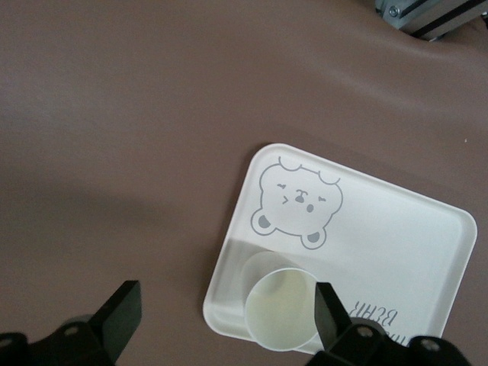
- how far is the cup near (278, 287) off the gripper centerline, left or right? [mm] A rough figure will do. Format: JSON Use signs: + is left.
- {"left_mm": -47}
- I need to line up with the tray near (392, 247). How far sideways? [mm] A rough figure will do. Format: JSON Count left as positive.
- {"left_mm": -190}
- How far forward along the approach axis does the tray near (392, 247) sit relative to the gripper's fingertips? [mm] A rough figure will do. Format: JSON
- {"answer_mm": 197}
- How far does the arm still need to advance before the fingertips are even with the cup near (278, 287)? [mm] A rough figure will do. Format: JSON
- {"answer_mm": 166}
